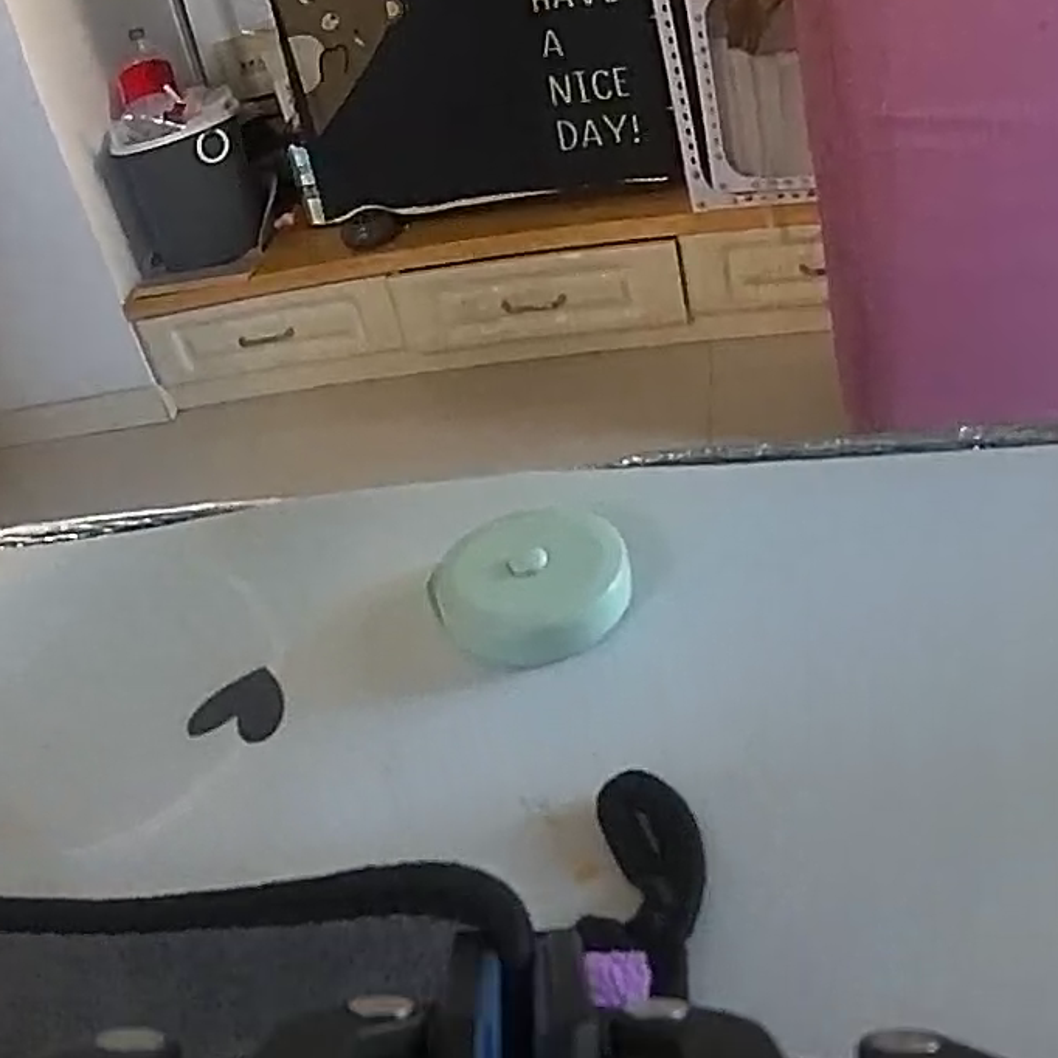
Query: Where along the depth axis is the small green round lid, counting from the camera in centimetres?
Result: 29.1
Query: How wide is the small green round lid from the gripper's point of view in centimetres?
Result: 5.0
